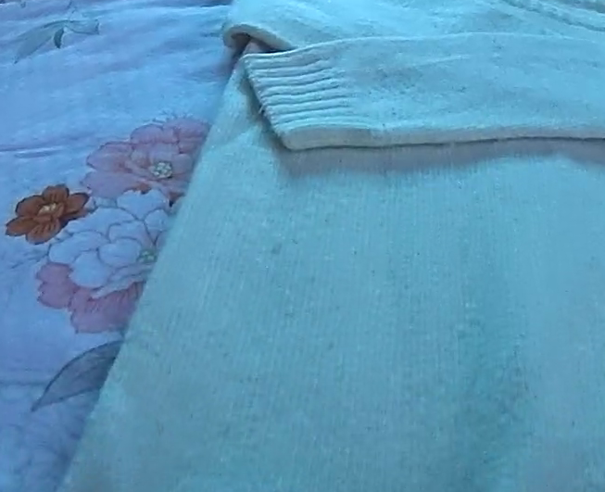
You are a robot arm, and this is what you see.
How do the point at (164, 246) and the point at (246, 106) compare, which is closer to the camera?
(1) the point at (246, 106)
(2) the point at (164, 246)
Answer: 2
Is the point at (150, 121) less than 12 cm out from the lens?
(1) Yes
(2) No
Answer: 2
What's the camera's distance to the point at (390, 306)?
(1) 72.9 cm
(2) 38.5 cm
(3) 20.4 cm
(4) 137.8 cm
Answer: 3
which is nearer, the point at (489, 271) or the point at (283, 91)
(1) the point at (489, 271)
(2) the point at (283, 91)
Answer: 1
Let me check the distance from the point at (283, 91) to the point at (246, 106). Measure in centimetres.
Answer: 1.8 cm
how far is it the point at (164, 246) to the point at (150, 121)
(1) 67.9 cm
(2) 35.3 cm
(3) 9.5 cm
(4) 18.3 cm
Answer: 3
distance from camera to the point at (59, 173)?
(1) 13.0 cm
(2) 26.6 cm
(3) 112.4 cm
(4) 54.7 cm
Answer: 2
